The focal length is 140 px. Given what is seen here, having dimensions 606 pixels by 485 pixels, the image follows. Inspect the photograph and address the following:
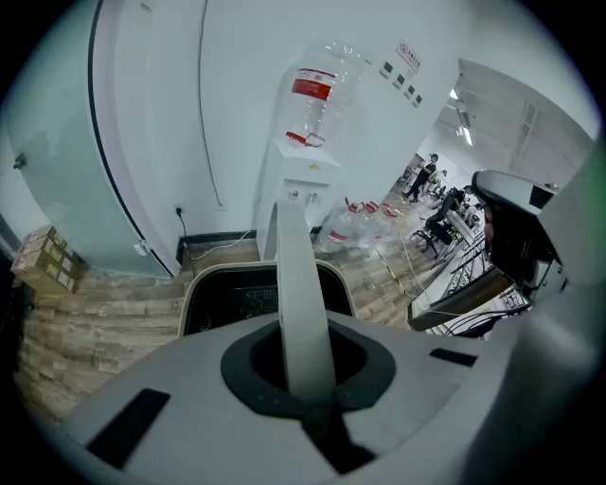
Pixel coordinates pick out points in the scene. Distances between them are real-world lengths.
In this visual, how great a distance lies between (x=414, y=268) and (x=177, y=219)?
8.417ft

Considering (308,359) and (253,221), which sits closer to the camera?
(308,359)

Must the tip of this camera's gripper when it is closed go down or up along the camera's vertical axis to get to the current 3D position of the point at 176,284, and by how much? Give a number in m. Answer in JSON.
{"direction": "down", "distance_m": 0.233}

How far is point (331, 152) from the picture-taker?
80.2 cm

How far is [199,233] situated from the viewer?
2.974ft

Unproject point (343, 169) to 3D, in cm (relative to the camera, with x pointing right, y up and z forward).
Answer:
(28.9, 51.0, 93.4)

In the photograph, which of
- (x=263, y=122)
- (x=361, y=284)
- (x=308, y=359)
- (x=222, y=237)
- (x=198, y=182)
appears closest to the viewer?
(x=308, y=359)

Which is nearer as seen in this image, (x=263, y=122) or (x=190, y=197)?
(x=263, y=122)

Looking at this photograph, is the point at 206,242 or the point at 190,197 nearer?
the point at 190,197

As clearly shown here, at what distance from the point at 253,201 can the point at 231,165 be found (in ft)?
0.918

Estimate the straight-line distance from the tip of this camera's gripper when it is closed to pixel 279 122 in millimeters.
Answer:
808

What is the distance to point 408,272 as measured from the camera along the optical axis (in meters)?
1.570

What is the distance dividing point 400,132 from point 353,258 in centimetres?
120.7

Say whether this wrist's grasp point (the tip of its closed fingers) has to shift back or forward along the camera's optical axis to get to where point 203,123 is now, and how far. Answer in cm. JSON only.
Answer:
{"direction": "forward", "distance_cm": 34.5}

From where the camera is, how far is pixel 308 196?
0.695 metres

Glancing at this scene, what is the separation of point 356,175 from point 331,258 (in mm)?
758

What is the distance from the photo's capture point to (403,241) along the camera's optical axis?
2000 mm

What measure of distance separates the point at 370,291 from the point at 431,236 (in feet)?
6.975

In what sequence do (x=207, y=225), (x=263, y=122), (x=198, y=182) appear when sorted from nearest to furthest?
(x=263, y=122), (x=198, y=182), (x=207, y=225)

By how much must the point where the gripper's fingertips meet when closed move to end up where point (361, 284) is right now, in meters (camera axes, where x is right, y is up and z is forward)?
(0.532, -0.351, 1.122)

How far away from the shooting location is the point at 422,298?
48.18 inches

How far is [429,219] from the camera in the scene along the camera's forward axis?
7.232 ft

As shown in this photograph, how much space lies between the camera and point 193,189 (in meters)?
0.673

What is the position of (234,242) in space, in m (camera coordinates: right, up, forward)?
(-0.539, -0.010, 1.068)

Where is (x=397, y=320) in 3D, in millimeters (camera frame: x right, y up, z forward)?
(879, -744, 1086)

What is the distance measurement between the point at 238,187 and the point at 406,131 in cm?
134.5

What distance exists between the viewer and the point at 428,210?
322.8 centimetres
